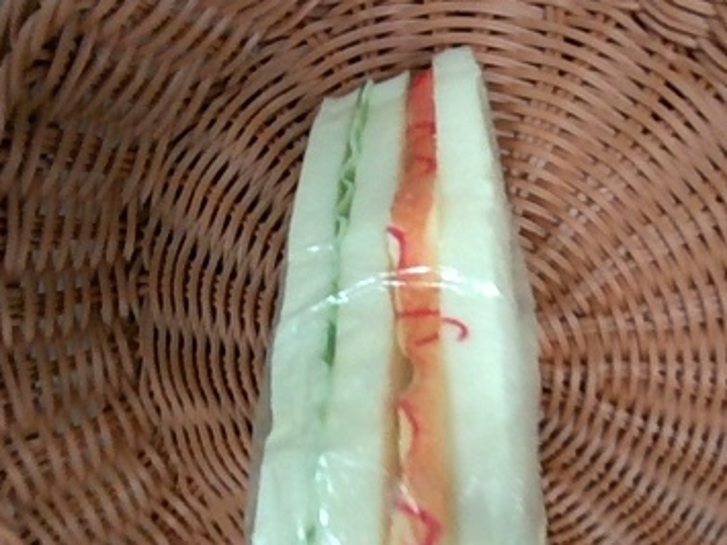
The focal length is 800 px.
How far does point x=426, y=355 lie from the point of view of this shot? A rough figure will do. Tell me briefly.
The estimated depth of point x=426, y=355 from the camera is 15 cm.
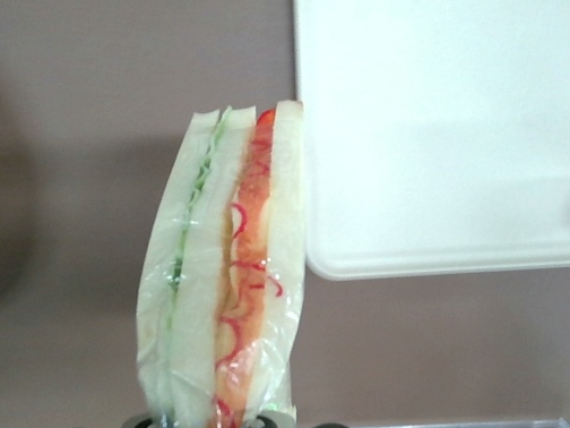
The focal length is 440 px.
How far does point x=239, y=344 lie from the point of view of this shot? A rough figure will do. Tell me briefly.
The estimated depth of point x=239, y=344 from the camera is 12 cm.
